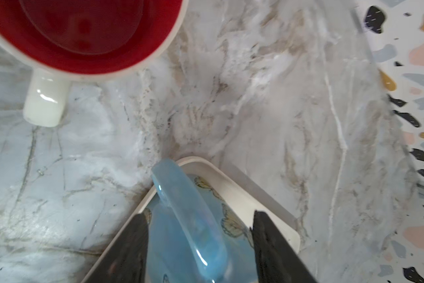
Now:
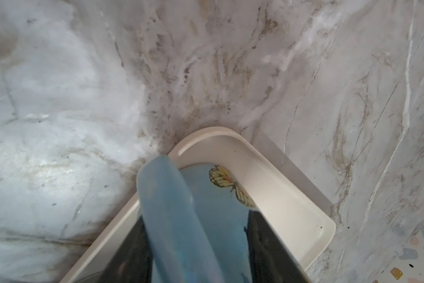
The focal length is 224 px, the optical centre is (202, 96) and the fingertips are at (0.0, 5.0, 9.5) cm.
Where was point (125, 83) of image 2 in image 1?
[130, 130]
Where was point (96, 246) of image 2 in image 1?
[105, 253]
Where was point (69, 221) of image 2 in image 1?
[88, 234]
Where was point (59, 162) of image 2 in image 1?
[84, 187]
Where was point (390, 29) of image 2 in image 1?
[310, 80]
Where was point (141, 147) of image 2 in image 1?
[140, 174]
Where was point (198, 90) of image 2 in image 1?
[178, 131]
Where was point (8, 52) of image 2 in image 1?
[62, 117]
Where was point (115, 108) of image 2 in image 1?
[123, 147]
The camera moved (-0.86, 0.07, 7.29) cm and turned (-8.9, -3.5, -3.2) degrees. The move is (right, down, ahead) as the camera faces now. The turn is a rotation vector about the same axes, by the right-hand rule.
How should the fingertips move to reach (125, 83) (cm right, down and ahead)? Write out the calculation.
Match in image 1: (130, 130)
Lens distortion: small
Without the rotation = (130, 130) rotated by (8.9, 3.5, 3.2) degrees = (145, 91)
Parallax in x = 145 - 125 = 20 px
Pixels from centre = 145 - 202 = -57 px
Depth = (focal length * move right - pixels from centre * move ahead) / parallax = (224 * (-0.86) - (-57) * 7.29) / 20 = (-192.64 - (-415.53)) / 20 = 222.89 / 20 = 11.1 cm
Right of the camera = (x - centre x) * depth / focal length = (125 - 202) * 11.1 / 224 = -3.8 cm
Down from the camera = (y - centre y) * depth / focal length = (83 - 96) * 11.1 / 224 = -0.6 cm
Offset = (right, down, depth) - fingertips = (-3.8, -0.6, 11.1) - (0.0, 5.0, 9.5) = (-3.8, -5.6, 1.6) cm
Is that point where the fingertips would close? no
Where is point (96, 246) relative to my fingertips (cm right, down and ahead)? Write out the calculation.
Match in image 1: (105, 253)
Lens distortion: small, but non-square pixels can throw off triangulation
Depth ~ 14.4 cm
Right of the camera ~ -6.8 cm
Down from the camera ~ 9.0 cm
Offset = (right, down, depth) - fingertips = (-6.8, 9.0, 14.4) - (0.0, 5.0, 9.5) = (-6.8, 4.0, 4.9) cm
Is that point where the fingertips would close? no
